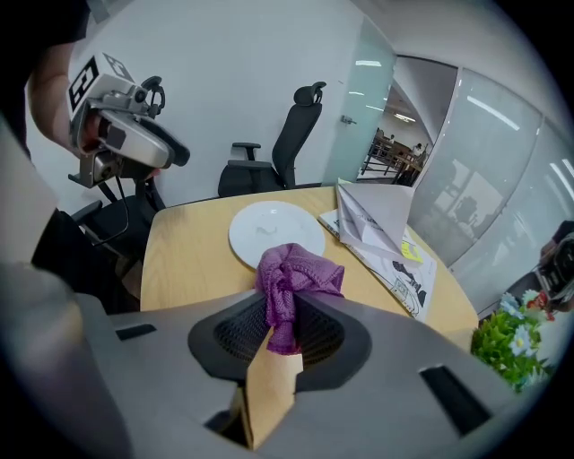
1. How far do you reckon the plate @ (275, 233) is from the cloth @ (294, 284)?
Looks like 12.8 centimeters.
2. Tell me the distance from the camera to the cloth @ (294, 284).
It's about 10.0 centimeters away.
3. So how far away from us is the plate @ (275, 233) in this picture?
The camera is 22.3 centimeters from the plate @ (275, 233).
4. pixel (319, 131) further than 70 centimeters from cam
yes
